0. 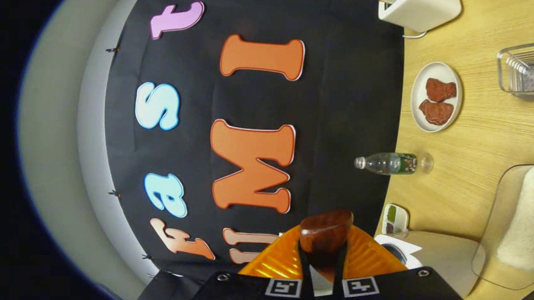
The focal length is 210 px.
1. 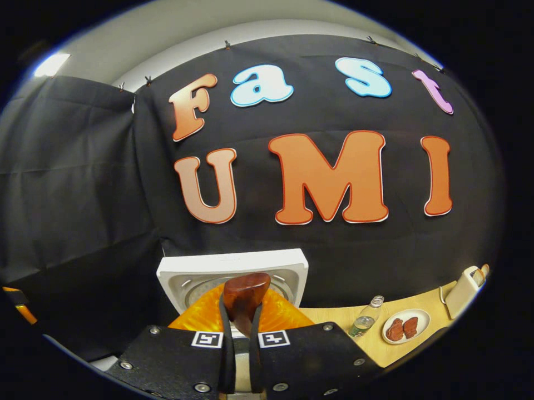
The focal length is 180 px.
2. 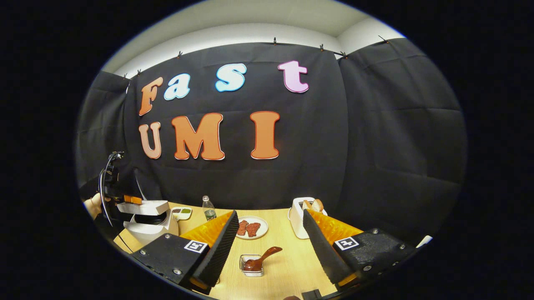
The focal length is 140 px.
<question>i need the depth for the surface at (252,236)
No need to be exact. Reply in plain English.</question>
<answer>The surface at (252,236) sits 51 cm from the camera.</answer>
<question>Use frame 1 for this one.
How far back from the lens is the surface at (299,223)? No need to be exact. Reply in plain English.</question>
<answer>The surface at (299,223) is at a depth of 56 cm.</answer>
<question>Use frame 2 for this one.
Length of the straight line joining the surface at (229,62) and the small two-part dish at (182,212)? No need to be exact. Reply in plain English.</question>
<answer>A string stretched from the surface at (229,62) to the small two-part dish at (182,212) would measure 113 cm.</answer>
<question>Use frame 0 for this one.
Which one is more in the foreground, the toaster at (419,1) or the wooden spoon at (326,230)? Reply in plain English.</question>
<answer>Of the toaster at (419,1) and the wooden spoon at (326,230), the one in front from the camera's view is the wooden spoon.</answer>
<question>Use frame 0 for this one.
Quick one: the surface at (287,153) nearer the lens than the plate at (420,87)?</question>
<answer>no</answer>
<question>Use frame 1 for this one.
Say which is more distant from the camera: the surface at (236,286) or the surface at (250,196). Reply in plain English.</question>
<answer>Given the surface at (236,286) and the surface at (250,196), the farther one from the lens is the surface at (250,196).</answer>
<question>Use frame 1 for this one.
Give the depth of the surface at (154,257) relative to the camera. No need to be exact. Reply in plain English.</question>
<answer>Along the camera's viewing axis, the surface at (154,257) is 71 cm out.</answer>
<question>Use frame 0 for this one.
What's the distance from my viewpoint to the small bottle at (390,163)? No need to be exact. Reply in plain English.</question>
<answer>The camera's distance to the small bottle at (390,163) comes out to 43 cm.</answer>
